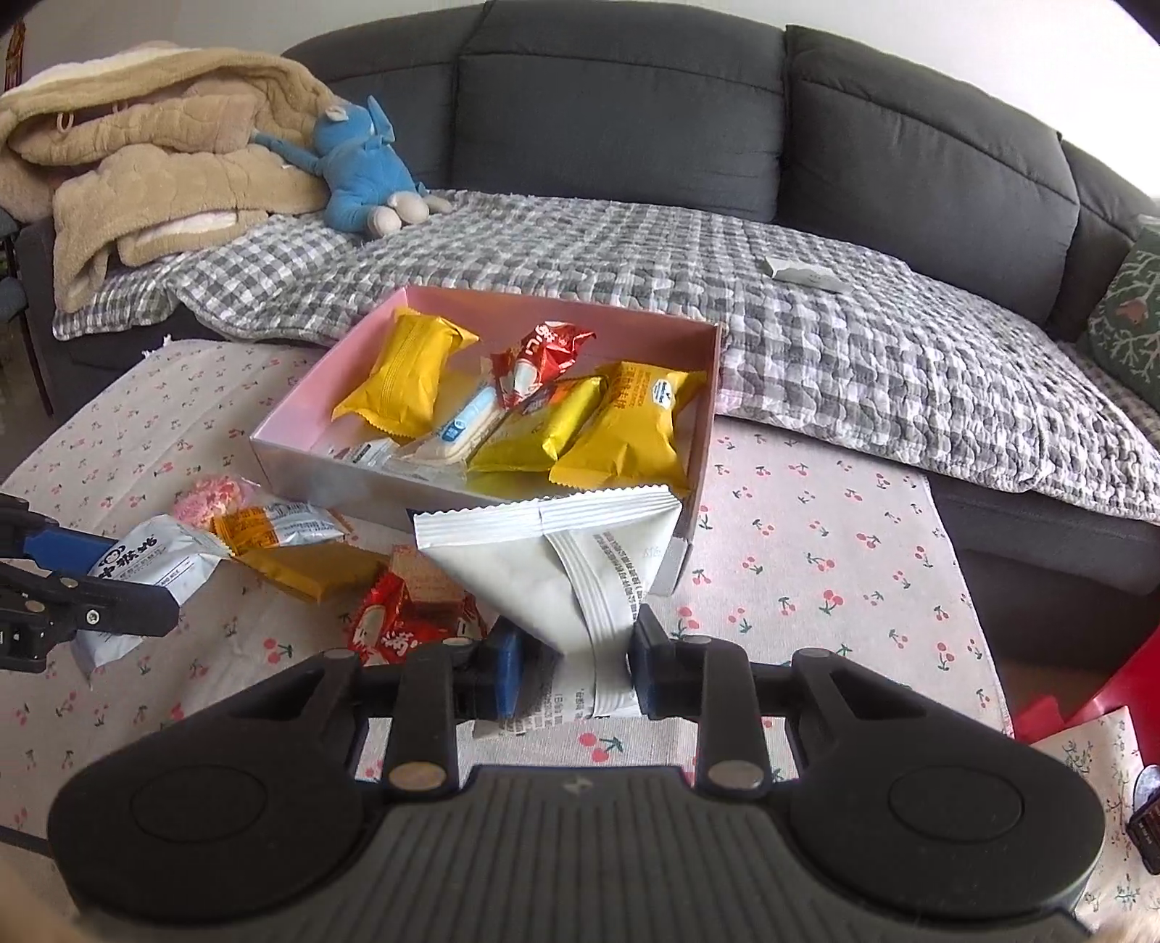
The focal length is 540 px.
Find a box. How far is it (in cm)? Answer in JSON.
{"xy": [299, 473], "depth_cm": 27.8}
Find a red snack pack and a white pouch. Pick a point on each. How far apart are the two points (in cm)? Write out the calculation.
Red snack pack: at (549, 348), depth ≈ 31.7 cm
White pouch: at (570, 568), depth ≈ 12.5 cm
Offset in the image plane ≈ 10.5 cm
Depth offset = 31.7 - 12.5 = 19.2 cm
Total distance = √(offset in the image plane² + depth offset²) = √(10.5² + 19.2²) = 21.9 cm
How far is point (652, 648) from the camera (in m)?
0.105
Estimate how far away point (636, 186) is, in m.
0.752
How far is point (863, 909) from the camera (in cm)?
3.3
